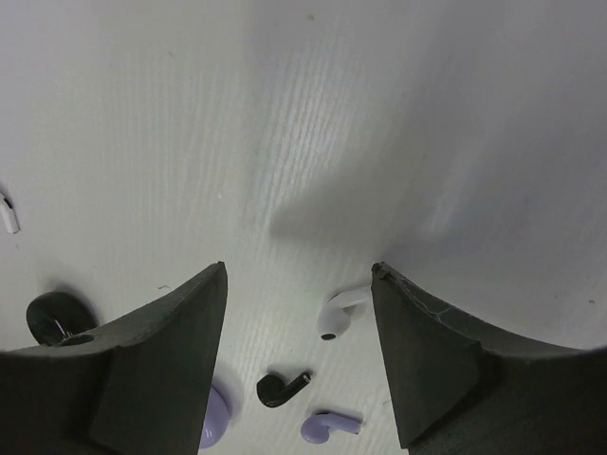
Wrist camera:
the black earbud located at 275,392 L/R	Left.
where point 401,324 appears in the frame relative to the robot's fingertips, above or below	Below.
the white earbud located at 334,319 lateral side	Right.
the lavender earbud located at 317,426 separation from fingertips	100 mm.
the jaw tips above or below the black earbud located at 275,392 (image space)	Above.
